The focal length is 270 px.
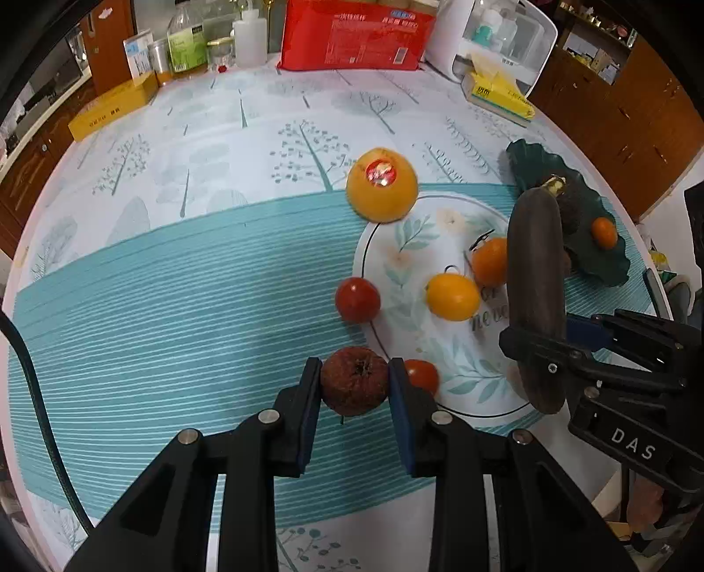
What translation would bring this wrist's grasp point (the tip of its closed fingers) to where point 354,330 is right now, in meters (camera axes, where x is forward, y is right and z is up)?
(0.038, 0.003, 0.014)

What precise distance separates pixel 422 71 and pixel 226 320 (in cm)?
60.2

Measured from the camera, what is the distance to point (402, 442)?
3.00 inches

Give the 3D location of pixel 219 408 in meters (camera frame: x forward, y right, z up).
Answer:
(0.138, -0.078, -0.065)

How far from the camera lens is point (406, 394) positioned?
91 mm

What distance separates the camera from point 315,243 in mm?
191

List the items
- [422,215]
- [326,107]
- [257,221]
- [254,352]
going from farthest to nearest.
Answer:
1. [326,107]
2. [422,215]
3. [257,221]
4. [254,352]

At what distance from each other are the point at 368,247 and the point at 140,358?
0.600 feet

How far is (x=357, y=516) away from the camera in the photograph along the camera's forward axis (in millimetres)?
121

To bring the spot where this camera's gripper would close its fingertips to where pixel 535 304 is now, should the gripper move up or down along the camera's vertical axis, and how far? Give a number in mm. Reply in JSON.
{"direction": "up", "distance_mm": 31}

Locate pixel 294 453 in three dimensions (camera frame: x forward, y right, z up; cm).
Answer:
(6.7, -1.6, -4.4)

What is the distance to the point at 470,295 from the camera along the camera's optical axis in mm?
159

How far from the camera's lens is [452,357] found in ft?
0.556

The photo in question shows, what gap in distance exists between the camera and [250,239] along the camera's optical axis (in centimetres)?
18.6

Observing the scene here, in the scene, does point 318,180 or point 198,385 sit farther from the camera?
point 318,180

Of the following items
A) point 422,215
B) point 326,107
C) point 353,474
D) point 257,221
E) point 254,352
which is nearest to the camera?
point 353,474

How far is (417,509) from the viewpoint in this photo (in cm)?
12.6

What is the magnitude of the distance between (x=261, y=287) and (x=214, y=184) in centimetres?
11.8

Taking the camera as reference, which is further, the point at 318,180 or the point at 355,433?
the point at 318,180

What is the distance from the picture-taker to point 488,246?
17.6 cm

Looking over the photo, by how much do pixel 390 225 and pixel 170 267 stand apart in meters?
0.174

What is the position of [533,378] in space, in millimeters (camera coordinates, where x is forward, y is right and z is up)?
(127, 107, -47)

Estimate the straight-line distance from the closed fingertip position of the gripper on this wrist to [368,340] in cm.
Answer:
3.9

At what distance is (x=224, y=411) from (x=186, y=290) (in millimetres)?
86

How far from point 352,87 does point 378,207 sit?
0.964ft

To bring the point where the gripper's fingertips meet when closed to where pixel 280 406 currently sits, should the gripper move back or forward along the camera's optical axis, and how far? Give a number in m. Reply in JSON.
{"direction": "back", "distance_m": 0.043}

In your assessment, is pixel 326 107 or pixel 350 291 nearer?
pixel 350 291
